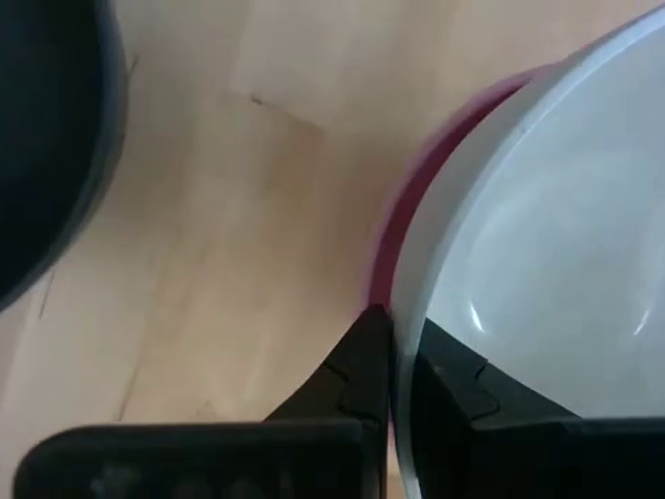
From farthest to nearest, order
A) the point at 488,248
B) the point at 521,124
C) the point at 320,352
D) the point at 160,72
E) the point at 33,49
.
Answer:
the point at 320,352
the point at 160,72
the point at 33,49
the point at 488,248
the point at 521,124

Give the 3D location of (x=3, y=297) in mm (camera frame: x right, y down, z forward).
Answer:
(-79, 12, 113)

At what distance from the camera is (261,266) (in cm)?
19.2

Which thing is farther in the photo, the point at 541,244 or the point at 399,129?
the point at 399,129

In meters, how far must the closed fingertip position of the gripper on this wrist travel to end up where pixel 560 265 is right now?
0.052

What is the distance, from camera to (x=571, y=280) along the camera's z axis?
12.6 centimetres

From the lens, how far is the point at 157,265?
18.7 cm

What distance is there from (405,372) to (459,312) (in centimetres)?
4.2

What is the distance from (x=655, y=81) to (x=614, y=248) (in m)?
0.046

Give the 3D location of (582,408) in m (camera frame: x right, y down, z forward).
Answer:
(0.076, 0.048, 0.131)

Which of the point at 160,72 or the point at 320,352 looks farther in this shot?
the point at 320,352

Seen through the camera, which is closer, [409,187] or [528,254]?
[528,254]

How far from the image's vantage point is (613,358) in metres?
0.132

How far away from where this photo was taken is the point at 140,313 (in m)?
0.189

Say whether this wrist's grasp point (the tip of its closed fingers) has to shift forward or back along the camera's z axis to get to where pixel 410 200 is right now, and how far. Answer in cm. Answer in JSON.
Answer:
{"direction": "forward", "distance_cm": 8.7}

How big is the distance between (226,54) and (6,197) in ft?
0.301

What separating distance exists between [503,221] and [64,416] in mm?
188

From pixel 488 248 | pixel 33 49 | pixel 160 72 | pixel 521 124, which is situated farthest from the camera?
pixel 160 72

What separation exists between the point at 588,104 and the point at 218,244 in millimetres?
141

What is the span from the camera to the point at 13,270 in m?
0.119

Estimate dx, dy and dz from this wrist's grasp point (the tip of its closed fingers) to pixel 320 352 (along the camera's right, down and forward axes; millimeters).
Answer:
(-22, 28, 92)

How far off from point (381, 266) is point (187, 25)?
0.124 metres

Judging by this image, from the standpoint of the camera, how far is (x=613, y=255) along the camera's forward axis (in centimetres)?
12.4

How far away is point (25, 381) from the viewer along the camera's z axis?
18.7 cm

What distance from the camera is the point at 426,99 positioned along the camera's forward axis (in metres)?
0.190

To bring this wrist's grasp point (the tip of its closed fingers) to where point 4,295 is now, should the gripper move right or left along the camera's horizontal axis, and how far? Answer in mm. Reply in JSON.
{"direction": "left", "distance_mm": 96}

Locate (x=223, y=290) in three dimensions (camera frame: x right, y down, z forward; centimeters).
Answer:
(-4.5, 1.7, 19.1)
